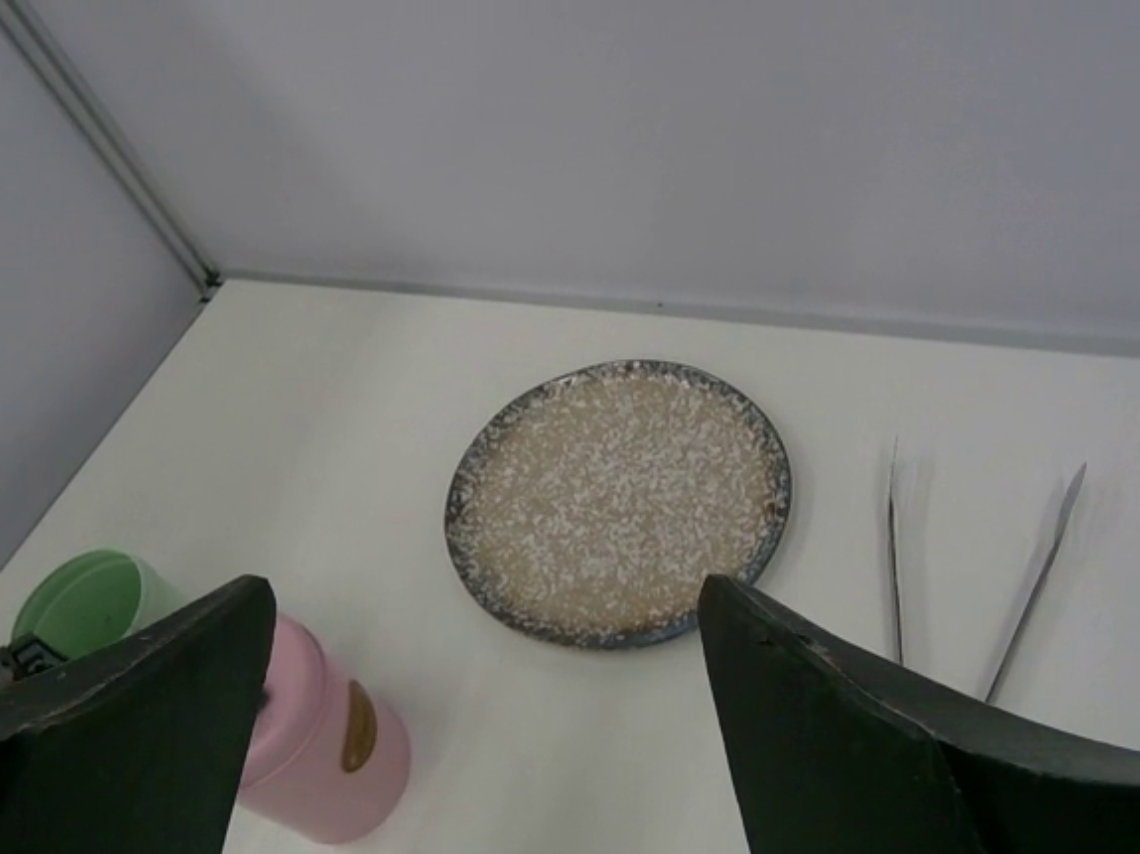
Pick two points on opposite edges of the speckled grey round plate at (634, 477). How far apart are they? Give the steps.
Actual size ≈ 27.4 cm
Edge pixels: (483, 607), (750, 400)
Size in pixels = sqrt((750 - 483)^2 + (607 - 400)^2) = 338 px
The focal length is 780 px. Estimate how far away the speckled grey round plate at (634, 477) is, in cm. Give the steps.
Depth = focal length * actual size / size in pixels = 780 * 27.4 / 338 = 63.2 cm
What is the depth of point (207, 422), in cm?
84.1
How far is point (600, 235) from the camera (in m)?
0.73
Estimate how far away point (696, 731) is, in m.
0.52
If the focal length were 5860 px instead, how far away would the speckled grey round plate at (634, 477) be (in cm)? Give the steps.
Depth = focal length * actual size / size in pixels = 5860 * 27.4 / 338 = 475.0 cm
